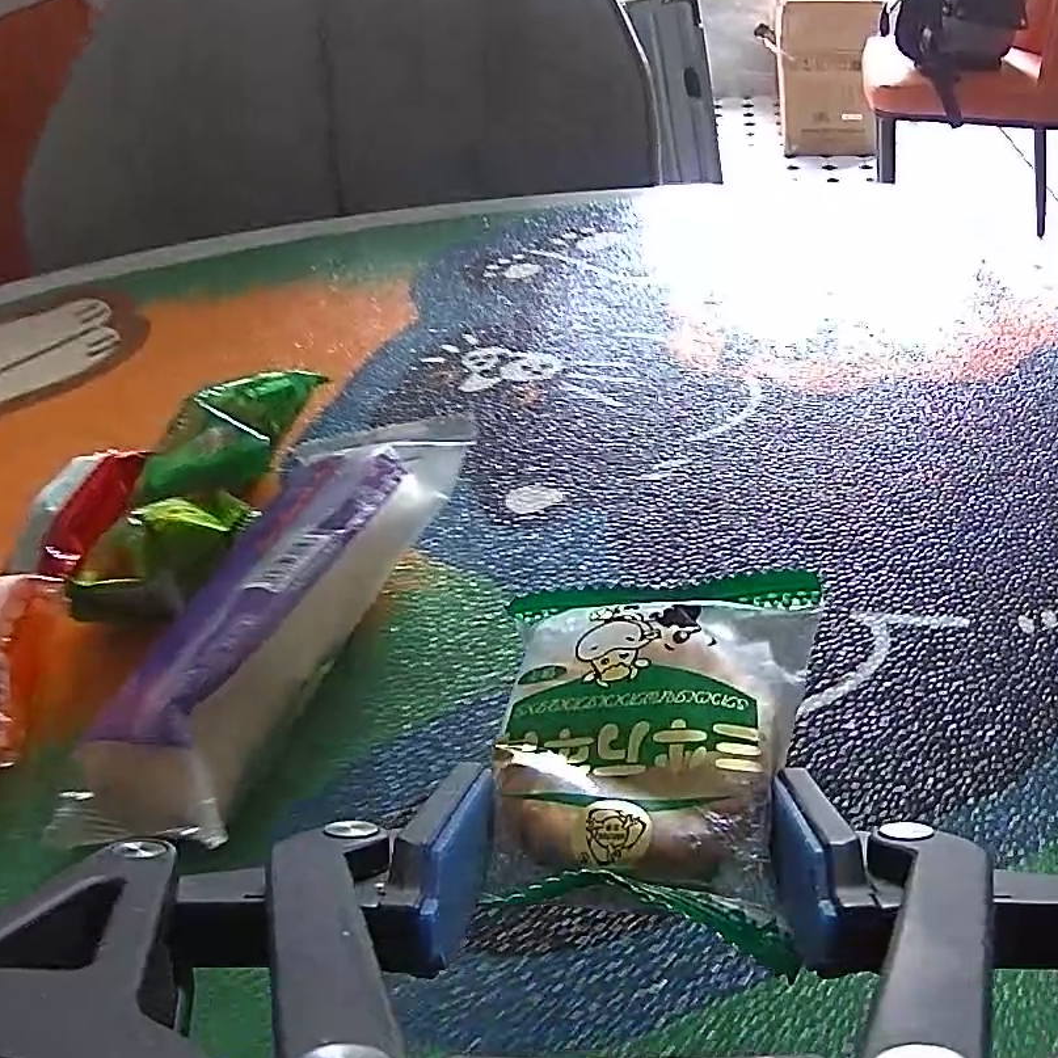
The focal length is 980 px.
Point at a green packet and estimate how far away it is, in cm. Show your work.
Position in the image: (646, 732)
Endpoints: (504, 724), (788, 741)
Apparent size = sqrt((788 - 504)^2 + (741 - 724)^2) = 285 px
Physical size: about 4.3 cm
Depth = focal length * physical size / apparent size = 980 * 4.3 / 285 = 14.8 cm
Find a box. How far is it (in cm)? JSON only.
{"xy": [821, 22], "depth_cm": 219.8}
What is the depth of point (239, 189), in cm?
64.4
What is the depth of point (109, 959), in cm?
6.5
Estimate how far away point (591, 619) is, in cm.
16.0
